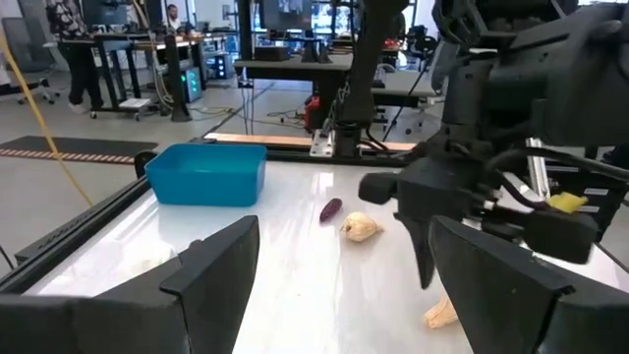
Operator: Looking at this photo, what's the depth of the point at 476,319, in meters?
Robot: 0.082 m
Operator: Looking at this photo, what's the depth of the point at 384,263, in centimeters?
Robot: 41.8 cm
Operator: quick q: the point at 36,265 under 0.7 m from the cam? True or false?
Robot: true
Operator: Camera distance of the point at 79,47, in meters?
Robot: 3.843 m
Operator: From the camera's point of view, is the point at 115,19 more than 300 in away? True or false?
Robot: false
